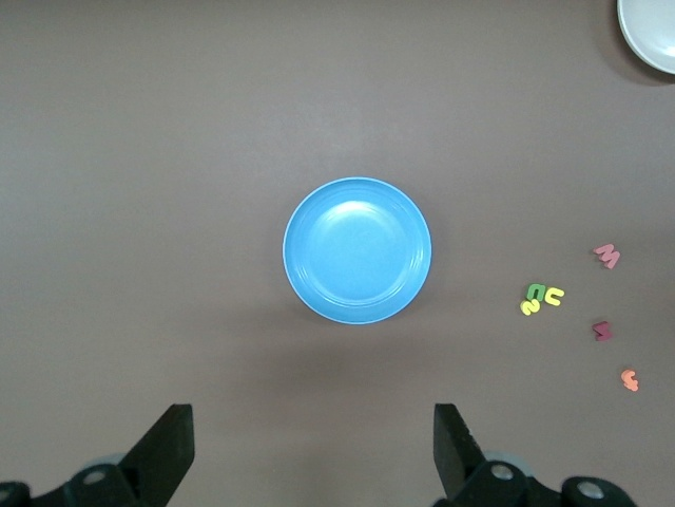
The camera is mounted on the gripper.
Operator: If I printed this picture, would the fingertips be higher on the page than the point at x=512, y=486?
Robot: Yes.
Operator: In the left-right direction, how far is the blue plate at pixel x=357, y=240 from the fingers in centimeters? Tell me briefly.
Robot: 3.2 centimetres right.
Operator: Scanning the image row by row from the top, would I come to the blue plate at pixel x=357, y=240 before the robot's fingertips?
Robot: Yes.
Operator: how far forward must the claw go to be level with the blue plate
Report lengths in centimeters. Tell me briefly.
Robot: Looks like 40.6 centimetres.
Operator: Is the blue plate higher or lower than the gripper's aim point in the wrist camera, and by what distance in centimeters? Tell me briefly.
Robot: 5.1 centimetres up in the wrist view.
